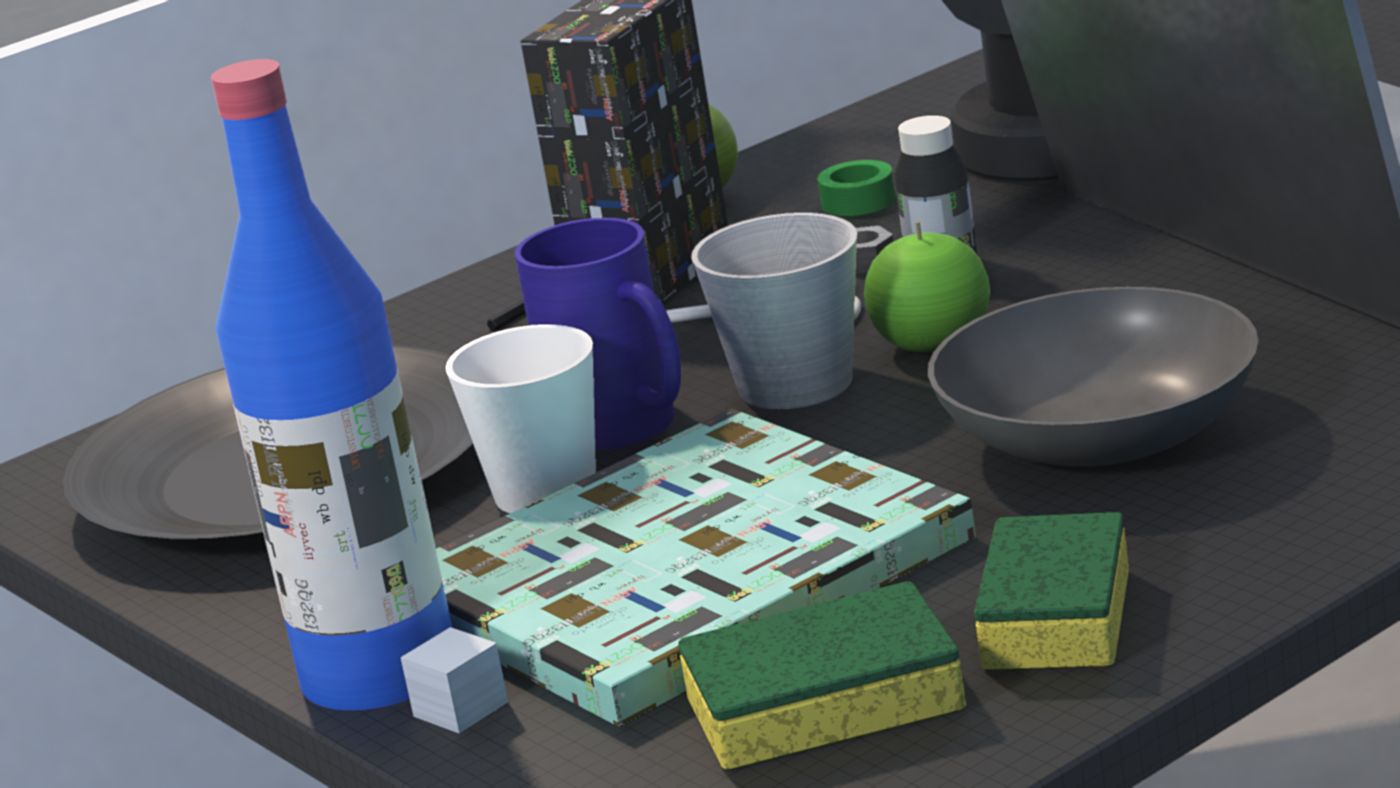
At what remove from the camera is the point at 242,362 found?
4.429 feet

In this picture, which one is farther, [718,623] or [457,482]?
[457,482]

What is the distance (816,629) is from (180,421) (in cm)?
52.0

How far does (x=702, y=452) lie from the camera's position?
1560 mm

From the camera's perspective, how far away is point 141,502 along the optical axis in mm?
1645

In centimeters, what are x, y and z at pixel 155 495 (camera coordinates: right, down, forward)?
(-29.7, 5.5, 165.7)

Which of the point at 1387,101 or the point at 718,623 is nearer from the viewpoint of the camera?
the point at 718,623

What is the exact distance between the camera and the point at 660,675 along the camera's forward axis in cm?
136.9

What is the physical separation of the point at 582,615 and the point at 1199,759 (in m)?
1.564

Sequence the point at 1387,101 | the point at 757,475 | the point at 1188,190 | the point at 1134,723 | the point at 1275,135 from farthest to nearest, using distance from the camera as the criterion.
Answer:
the point at 1387,101 > the point at 1188,190 > the point at 1275,135 > the point at 757,475 > the point at 1134,723

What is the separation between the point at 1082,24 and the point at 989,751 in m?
0.586

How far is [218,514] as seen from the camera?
5.334ft

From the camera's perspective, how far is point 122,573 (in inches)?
62.47

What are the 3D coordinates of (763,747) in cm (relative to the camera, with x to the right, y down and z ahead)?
(2.7, 15.2, 131.0)

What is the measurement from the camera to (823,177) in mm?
1912

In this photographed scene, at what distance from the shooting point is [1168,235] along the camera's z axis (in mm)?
1788

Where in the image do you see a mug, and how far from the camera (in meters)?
(615,315), 1.607 meters

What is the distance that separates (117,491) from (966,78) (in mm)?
727

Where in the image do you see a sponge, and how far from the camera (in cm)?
(1052, 592), 134.9 cm
